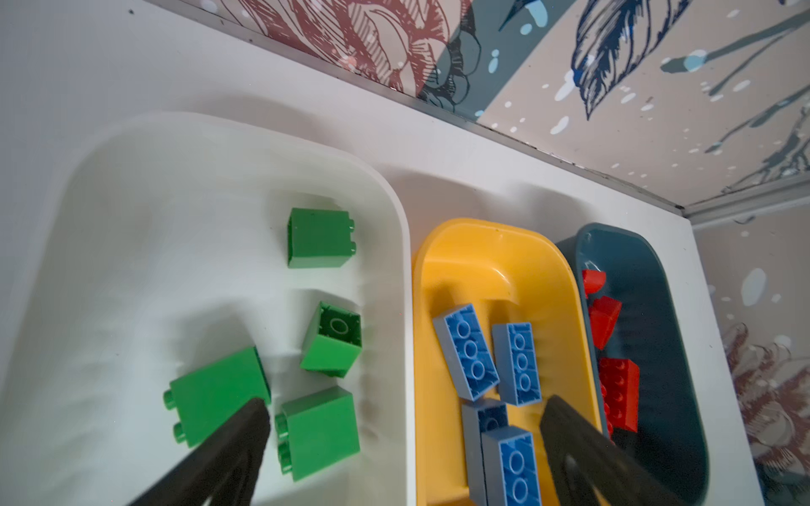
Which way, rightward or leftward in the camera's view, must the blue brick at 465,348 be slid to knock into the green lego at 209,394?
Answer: leftward
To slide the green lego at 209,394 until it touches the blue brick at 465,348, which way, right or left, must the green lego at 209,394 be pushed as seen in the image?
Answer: right
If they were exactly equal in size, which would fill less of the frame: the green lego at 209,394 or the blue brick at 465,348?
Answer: the blue brick
